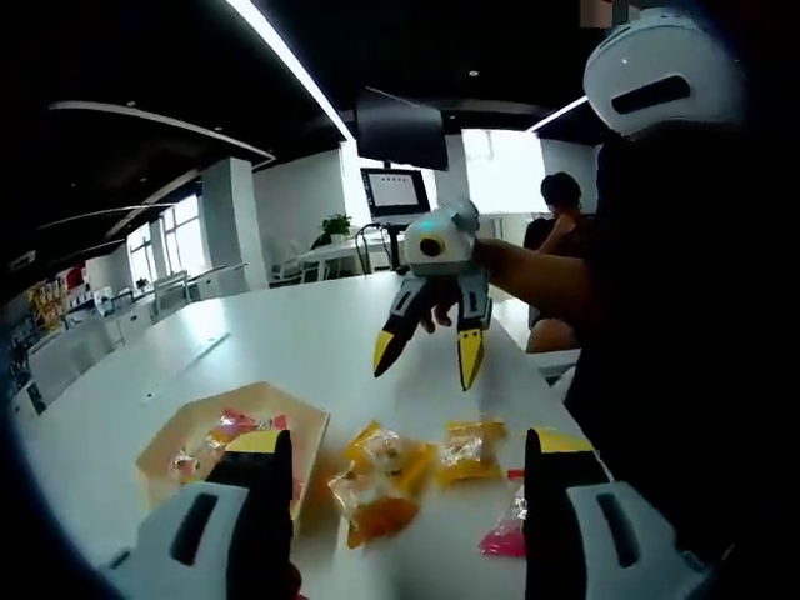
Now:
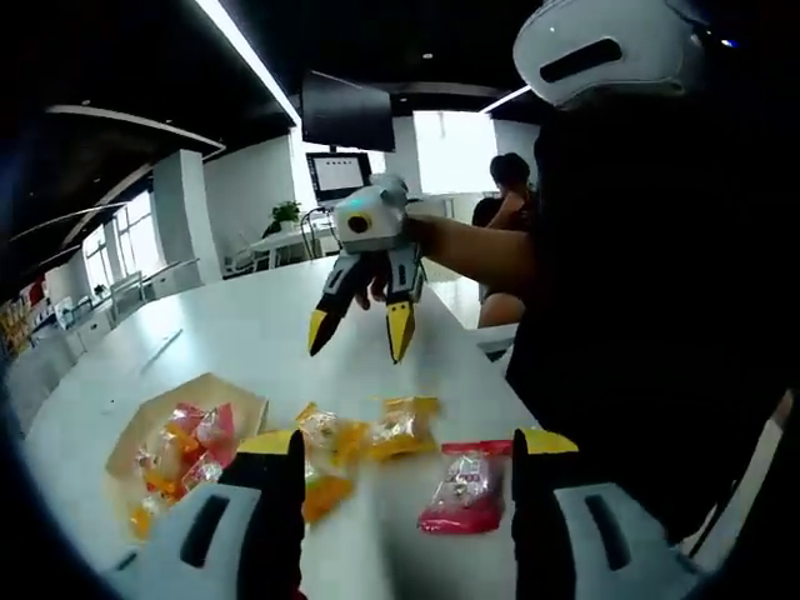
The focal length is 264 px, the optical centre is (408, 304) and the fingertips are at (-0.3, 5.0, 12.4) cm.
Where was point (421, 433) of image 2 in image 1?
[488, 458]
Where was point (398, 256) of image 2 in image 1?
[468, 282]
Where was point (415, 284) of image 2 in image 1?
[486, 311]
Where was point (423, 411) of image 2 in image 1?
[489, 437]
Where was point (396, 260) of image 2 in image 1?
[467, 286]
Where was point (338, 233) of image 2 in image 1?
[404, 252]
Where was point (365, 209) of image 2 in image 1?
[437, 232]
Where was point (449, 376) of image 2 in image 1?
[514, 403]
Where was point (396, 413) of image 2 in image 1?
[464, 437]
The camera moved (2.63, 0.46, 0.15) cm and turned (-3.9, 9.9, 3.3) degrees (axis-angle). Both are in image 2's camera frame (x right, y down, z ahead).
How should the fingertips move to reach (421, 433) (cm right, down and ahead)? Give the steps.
Same point in image 1: (488, 458)
Lens distortion: too large to triangulate
Depth by eye ≈ 17.5 cm
Right of the camera ≈ 1.0 cm
Down from the camera ≈ 9.3 cm
From the fingertips = (right, down, depth) − fingertips = (1.0, 9.3, 17.5) − (-0.3, 5.0, 12.4) = (1.3, 4.3, 5.1) cm
Between the fingers? no
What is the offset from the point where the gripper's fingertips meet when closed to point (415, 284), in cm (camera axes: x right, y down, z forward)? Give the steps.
Same point in image 1: (486, 311)
Lens distortion: too large to triangulate
Depth by eye ≈ 26.2 cm
Right of the camera = (x − centre x) × depth / focal length = (415 − 408) × 26.2 / 264 = 0.7 cm
Down from the camera = (y − centre y) × depth / focal length = (284 − 304) × 26.2 / 264 = -2.0 cm
From the fingertips = (right, down, depth) − fingertips = (0.7, -2.0, 26.2) − (-0.3, 5.0, 12.4) = (1.0, -7.0, 13.8) cm
Between the fingers? no
